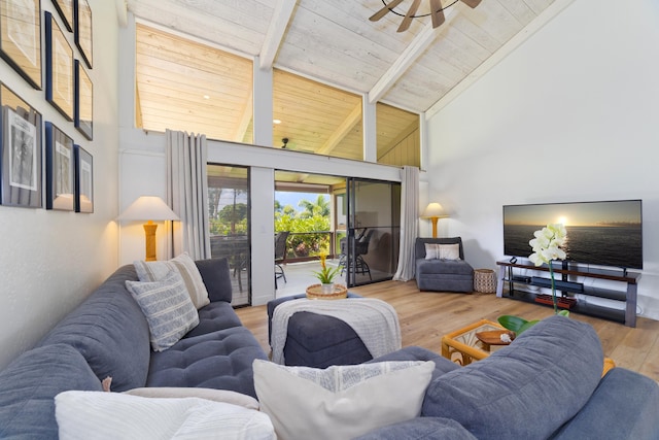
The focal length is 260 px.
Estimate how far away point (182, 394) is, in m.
0.76
